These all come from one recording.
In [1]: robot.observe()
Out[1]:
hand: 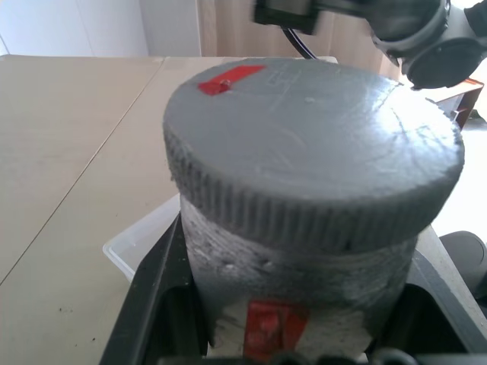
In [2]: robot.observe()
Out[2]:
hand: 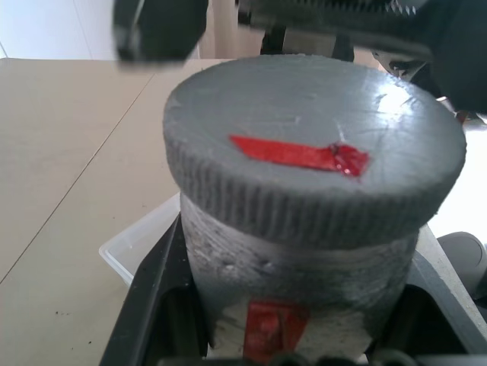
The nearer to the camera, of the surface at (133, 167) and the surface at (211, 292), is the surface at (211, 292).
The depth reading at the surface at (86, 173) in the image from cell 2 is 37.2 cm.
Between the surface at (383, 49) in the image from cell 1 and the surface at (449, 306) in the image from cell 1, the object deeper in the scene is the surface at (383, 49) in the image from cell 1.
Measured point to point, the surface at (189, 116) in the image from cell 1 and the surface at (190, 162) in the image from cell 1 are 1.2 cm apart.
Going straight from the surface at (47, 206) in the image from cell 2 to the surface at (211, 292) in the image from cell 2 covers 34.2 cm.
